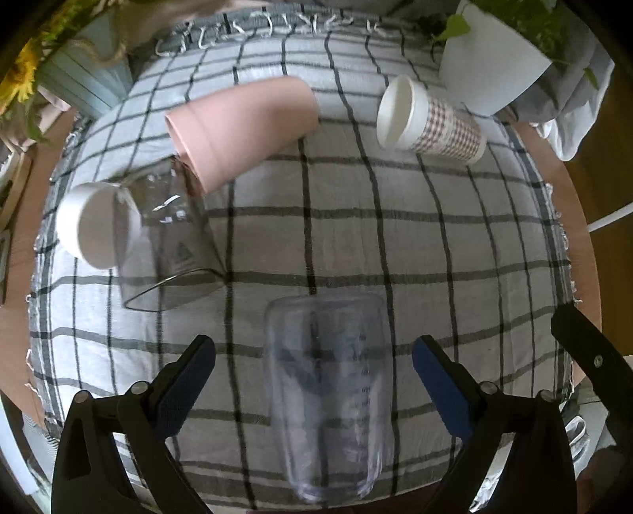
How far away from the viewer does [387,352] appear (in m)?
0.164

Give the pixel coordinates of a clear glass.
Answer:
(166, 237)

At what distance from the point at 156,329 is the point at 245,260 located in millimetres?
92

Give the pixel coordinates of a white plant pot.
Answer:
[490,59]

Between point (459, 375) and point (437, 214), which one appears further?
point (437, 214)

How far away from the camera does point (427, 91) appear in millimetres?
143

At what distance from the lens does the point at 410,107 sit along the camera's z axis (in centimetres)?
14.3

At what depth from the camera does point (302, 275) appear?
17.2 centimetres

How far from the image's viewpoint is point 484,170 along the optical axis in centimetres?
20.8

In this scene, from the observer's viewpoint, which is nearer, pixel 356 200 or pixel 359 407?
pixel 359 407

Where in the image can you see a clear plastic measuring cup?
(328,391)

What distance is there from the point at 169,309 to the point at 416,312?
18.8 centimetres

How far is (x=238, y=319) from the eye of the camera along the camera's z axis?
0.163m

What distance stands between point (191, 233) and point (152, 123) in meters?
0.203

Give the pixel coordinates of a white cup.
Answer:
(90, 223)

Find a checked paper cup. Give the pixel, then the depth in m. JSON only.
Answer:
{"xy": [431, 118], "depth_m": 0.146}

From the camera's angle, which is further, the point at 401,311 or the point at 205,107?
the point at 401,311

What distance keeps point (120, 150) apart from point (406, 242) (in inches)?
12.43

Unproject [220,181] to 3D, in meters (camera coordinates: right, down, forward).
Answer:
(-0.064, -0.060, 0.151)

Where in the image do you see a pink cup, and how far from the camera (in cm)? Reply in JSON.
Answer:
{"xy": [242, 130], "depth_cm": 13.6}

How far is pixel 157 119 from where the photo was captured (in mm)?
199

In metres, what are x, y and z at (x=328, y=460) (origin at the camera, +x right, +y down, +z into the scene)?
(0.012, 0.146, 0.143)

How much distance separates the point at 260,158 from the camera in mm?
168
